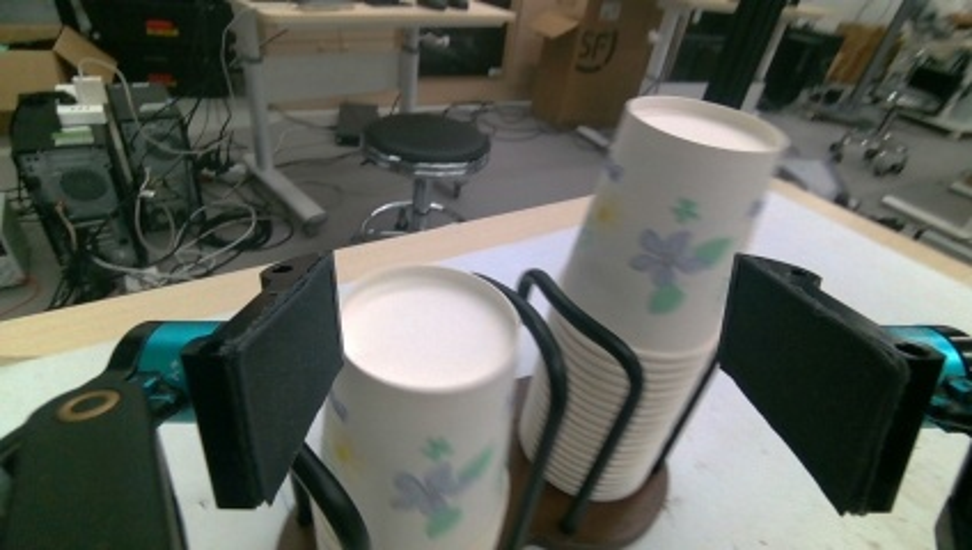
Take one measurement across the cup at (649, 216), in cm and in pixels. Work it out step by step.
True span ≈ 5.2 cm
Edge pixels: (595, 196), (736, 249)
Apparent span = sqrt((736 - 595)^2 + (249 - 196)^2) = 151 px
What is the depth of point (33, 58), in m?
1.740
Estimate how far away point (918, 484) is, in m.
0.299
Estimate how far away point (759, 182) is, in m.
0.159
